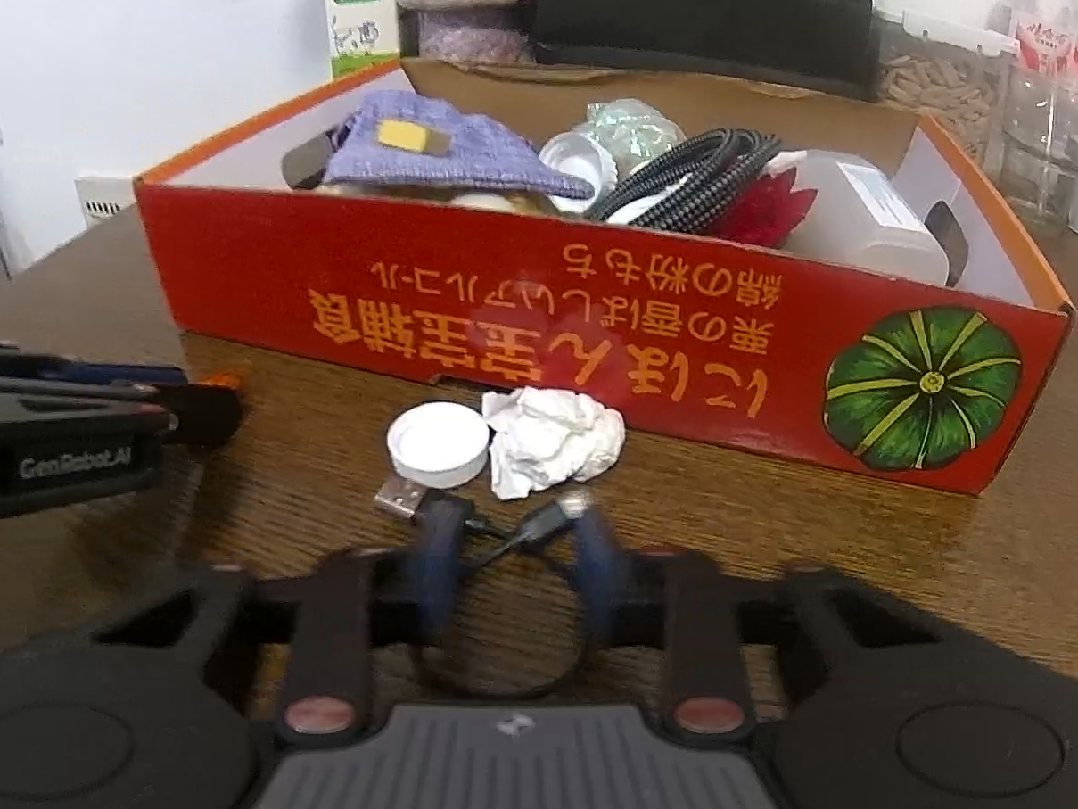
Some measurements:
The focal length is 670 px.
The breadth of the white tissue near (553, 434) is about 2.8 cm.
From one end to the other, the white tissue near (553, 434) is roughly 4.0 cm.
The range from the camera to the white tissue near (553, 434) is 18.8 cm.
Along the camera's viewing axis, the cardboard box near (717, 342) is 18.0 cm out.
